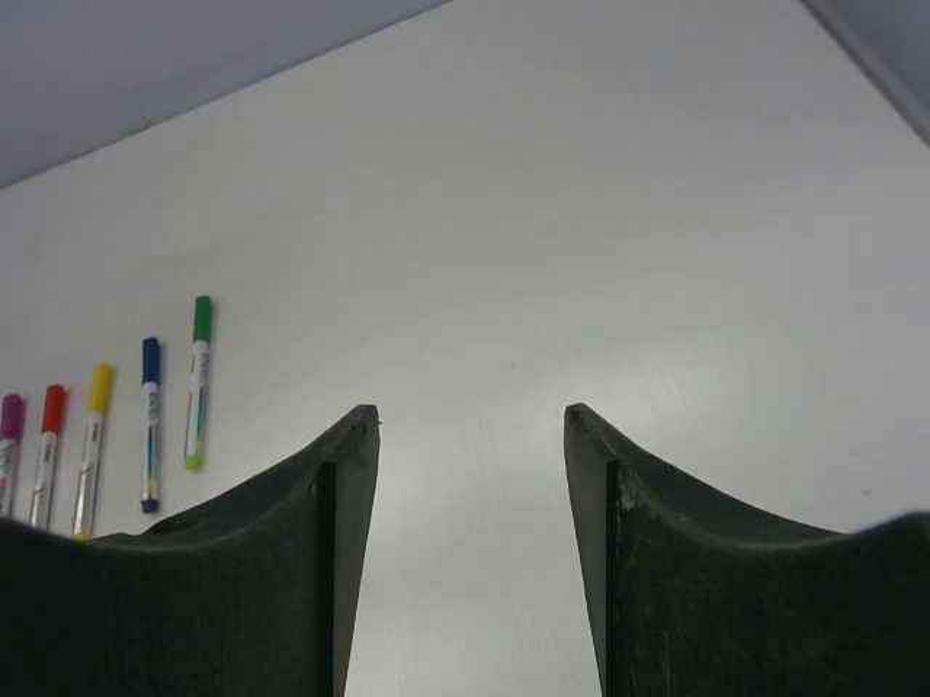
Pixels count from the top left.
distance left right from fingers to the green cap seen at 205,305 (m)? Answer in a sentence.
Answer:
For the fingers to line up with the green cap seen at 205,305, the hand should shift 0.213 m to the left.
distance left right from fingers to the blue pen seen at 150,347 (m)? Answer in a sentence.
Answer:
For the fingers to line up with the blue pen seen at 150,347, the hand should shift 0.254 m to the left.
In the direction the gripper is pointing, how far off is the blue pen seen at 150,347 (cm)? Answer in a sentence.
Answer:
Along the gripper's pointing direction, the blue pen seen at 150,347 lies ahead of the fingertips by 20.3 cm.
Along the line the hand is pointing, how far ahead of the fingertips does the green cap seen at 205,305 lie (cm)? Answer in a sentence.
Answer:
The forward offset of the green cap seen at 205,305 from the gripper's fingertips along the gripper's axis is 23.4 cm.
